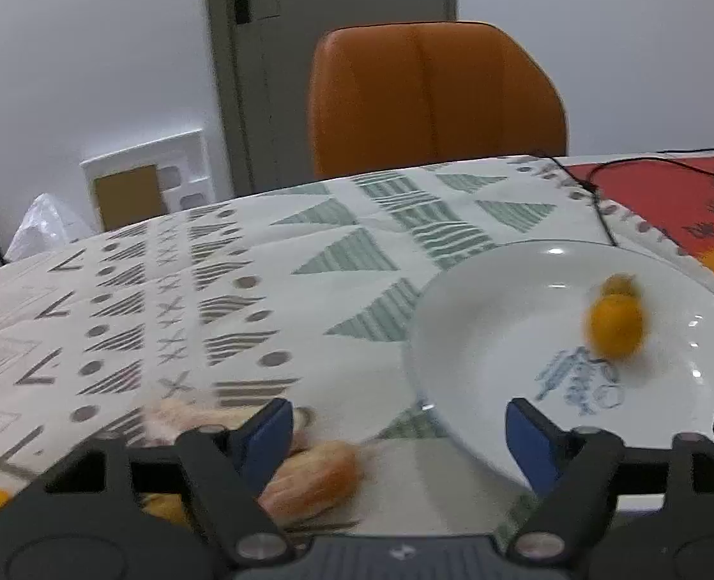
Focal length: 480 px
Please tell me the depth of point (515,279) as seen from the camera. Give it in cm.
~29.3 cm
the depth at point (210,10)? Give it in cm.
~132.2 cm
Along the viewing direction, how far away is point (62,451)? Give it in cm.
~22.3 cm
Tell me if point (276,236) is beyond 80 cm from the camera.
no
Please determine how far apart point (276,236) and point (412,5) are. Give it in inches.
~58.2 in
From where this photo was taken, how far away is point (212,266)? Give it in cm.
~37.6 cm
